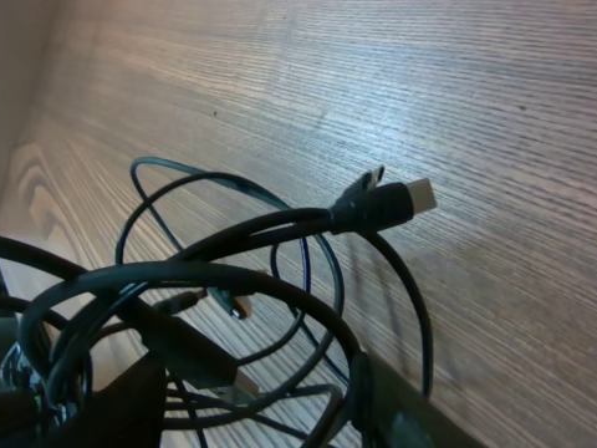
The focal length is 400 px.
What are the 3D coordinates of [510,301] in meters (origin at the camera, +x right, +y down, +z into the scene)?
(0.089, 0.033, 0.177)

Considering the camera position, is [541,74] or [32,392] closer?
[541,74]

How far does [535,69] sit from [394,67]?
2.76 inches

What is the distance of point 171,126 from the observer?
1.224ft

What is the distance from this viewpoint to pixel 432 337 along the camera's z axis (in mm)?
194

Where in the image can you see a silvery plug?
(414, 194)

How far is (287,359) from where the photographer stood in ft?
0.804

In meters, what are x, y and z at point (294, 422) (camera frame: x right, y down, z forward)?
(-0.003, 0.115, 0.235)

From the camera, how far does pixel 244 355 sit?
0.881 feet

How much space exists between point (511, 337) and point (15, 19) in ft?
2.835

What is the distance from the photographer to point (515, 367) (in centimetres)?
17.2

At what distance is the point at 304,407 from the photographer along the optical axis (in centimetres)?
23.2

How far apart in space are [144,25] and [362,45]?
1.032 ft

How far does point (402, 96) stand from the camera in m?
0.225

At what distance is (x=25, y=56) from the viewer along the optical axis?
694mm

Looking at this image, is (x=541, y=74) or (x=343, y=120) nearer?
(x=541, y=74)

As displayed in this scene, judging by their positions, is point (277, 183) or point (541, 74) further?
point (277, 183)

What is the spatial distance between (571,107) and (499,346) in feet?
0.339
